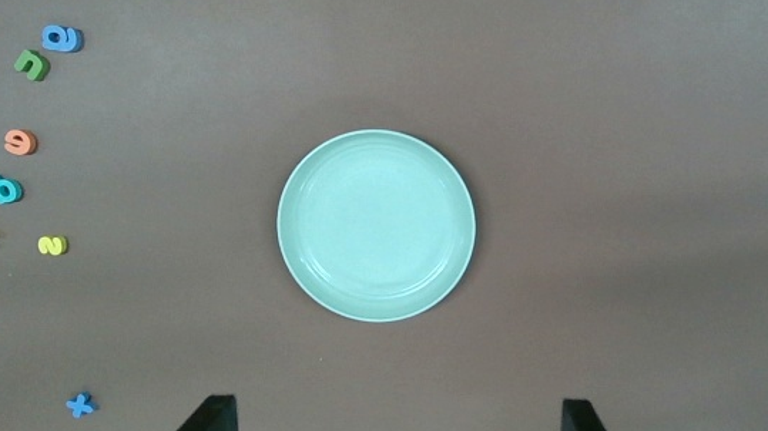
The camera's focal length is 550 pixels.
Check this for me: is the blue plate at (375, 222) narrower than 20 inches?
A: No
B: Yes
B
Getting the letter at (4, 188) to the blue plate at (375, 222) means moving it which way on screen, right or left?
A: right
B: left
A
